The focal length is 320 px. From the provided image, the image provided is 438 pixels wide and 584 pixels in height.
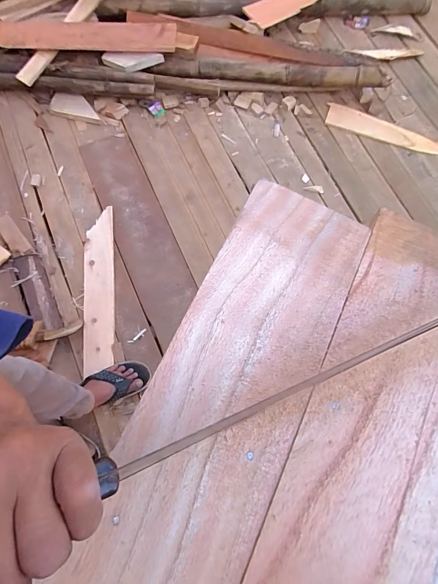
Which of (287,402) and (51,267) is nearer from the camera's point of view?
(287,402)

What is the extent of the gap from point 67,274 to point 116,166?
17.90 inches

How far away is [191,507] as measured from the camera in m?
0.224

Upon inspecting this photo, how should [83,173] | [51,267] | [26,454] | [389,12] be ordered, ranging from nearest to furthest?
[26,454], [51,267], [83,173], [389,12]

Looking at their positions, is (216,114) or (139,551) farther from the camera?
(216,114)

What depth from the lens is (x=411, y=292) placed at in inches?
10.88

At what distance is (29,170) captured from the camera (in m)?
1.266

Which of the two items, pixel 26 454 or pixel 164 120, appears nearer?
pixel 26 454

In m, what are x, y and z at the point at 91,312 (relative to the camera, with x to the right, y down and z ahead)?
(-0.420, 0.071, 1.060)

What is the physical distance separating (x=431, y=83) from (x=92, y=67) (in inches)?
55.56

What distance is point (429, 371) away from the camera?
25.1 centimetres

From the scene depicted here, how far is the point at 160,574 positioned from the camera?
0.211 metres

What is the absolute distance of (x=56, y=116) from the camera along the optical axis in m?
1.343

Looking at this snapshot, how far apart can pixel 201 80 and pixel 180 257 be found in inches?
29.37

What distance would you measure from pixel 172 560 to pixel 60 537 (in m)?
0.127

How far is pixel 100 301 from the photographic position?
1.073 metres

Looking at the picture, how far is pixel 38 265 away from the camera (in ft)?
3.693

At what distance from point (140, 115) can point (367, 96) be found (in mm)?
944

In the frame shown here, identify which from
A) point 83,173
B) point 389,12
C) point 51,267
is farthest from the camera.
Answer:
point 389,12

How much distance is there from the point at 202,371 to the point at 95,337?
34.30 inches

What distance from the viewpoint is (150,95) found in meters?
1.292

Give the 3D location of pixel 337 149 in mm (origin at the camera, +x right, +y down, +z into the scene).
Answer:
(482, -573, 1296)

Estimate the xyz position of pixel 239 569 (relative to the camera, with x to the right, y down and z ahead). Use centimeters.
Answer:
(1.4, 19.1, 20.9)
